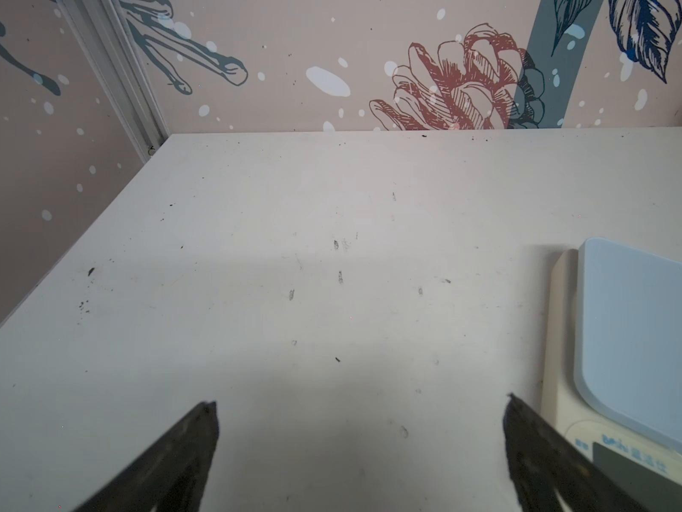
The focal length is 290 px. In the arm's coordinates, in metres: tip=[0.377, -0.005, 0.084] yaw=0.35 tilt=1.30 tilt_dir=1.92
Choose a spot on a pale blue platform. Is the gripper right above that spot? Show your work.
Pale blue platform: pixel (663, 345)
Spot straight below the gripper: (354, 470)
Error right in the picture ≈ 0.166 m
Error up in the picture ≈ 0.044 m
Picture right, in the arm's axes = (cos(yaw), sin(yaw)) = (cos(0.35), sin(0.35)) = (0.939, 0.343)
Picture up, in the arm's axes = (-sin(yaw), cos(yaw)) = (-0.343, 0.939)
Move = error right × picture right + error up × picture up = 0.166 × (0.939, 0.343) + 0.044 × (-0.343, 0.939) = (0.141, 0.098) m
Target = tip + move = (0.377, -0.005) + (0.141, 0.098) = (0.518, 0.093) m
Distance to move = √(0.141² + 0.098²) = 0.172 m
Lined up (within 0.02 m)? 0.172 ≥ 0.02, so no
